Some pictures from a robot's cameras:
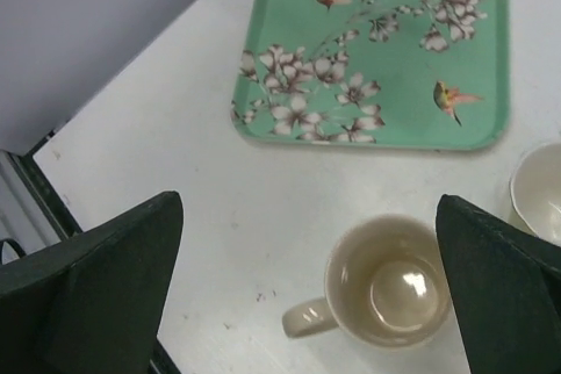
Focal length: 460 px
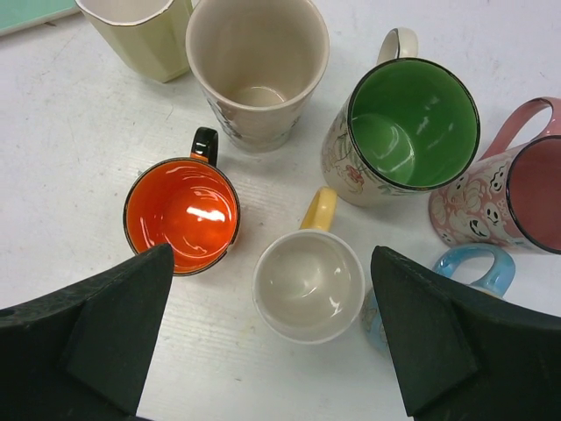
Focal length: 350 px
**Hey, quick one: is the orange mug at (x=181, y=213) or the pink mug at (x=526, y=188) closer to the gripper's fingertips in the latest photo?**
orange mug

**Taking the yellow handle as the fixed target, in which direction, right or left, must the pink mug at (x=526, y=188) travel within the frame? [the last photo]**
left

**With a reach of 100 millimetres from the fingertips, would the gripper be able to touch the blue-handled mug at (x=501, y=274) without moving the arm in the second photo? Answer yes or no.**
No.

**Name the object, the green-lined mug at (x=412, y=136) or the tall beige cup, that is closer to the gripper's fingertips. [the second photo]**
tall beige cup

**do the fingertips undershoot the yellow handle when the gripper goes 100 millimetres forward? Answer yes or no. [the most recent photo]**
No.

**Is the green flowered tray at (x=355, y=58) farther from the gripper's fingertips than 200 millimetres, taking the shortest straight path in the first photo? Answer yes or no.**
Yes.

